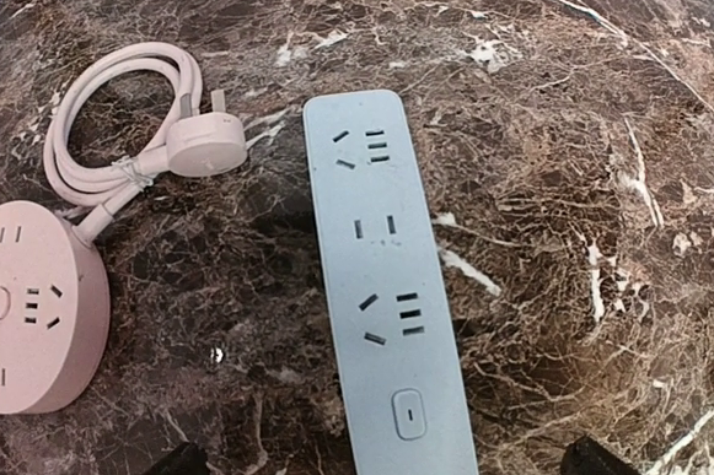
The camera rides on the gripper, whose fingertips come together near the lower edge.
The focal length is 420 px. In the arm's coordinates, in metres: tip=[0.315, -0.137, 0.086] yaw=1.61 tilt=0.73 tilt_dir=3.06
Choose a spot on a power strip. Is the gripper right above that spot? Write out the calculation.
Power strip: pixel (386, 296)
Going straight down, the gripper lands at: (376, 443)
Error right in the picture ≈ 0.004 m
Error up in the picture ≈ 0.053 m
Picture right, in the arm's axes = (cos(yaw), sin(yaw)) = (cos(1.61), sin(1.61)) = (-0.039, 0.999)
Picture up, in the arm's axes = (-sin(yaw), cos(yaw)) = (-0.999, -0.039)
Move = error right · picture right + error up · picture up = 0.004 · (-0.039, 0.999) + 0.053 · (-0.999, -0.039) = (-0.053, 0.002) m
New position = tip + move = (0.315, -0.137) + (-0.053, 0.002) = (0.262, -0.135) m
Distance to move = √((-0.053)² + 0.002²) = 0.053 m
Lined up (within 0.02 m)? 0.053 ≥ 0.02, so no
